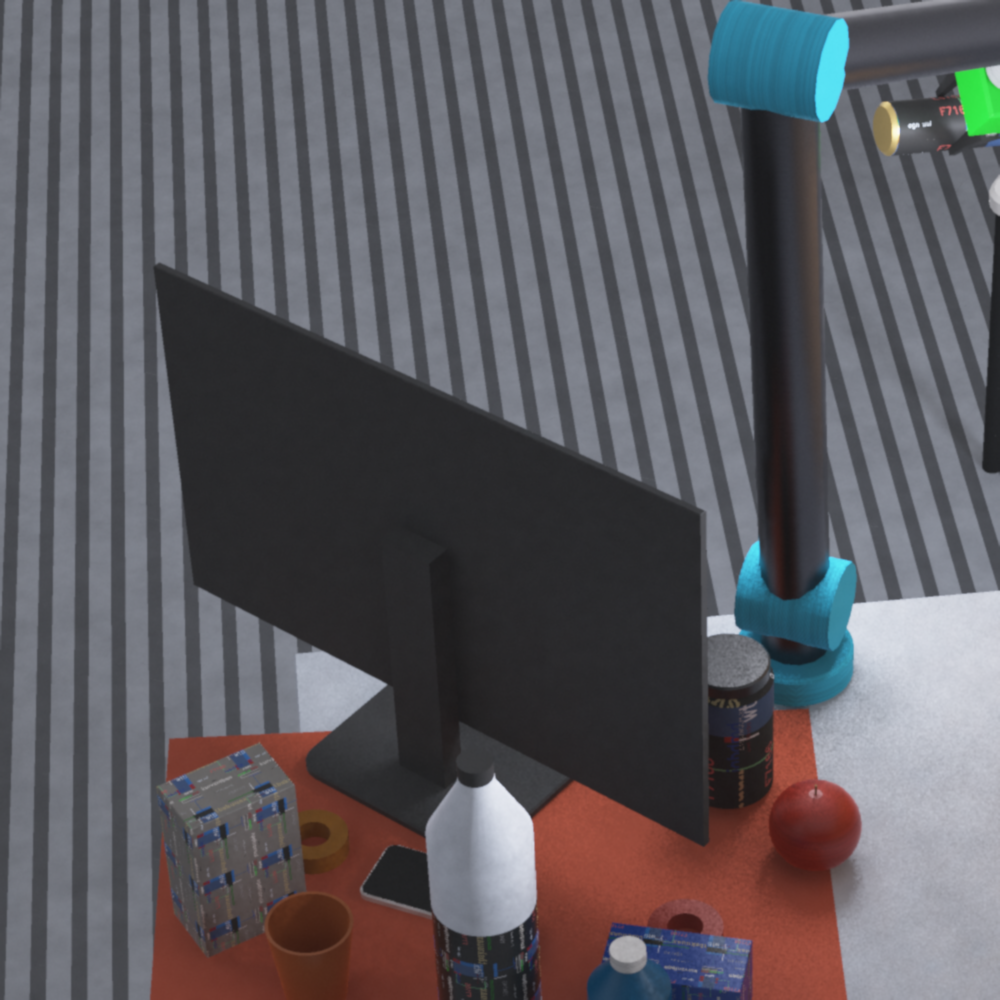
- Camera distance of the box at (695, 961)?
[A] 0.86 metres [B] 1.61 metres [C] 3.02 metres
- C
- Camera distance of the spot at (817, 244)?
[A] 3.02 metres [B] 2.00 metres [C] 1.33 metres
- A
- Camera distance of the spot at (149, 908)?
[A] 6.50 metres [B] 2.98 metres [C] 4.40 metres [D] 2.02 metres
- C
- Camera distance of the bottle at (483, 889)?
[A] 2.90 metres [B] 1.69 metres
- A
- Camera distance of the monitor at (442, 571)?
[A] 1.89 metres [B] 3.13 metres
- B
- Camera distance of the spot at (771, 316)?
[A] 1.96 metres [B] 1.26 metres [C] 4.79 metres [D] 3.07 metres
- D
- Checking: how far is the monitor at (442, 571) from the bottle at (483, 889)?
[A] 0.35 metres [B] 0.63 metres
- A
